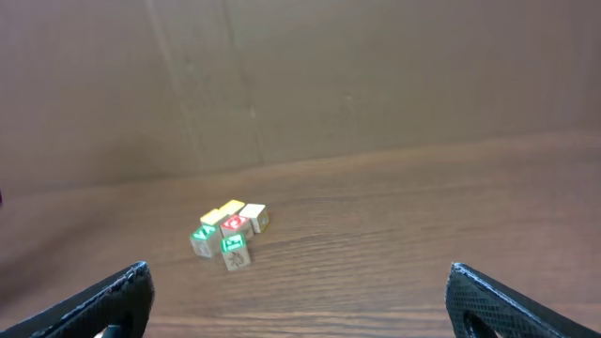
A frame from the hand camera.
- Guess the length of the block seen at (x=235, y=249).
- About 40 mm, I think.
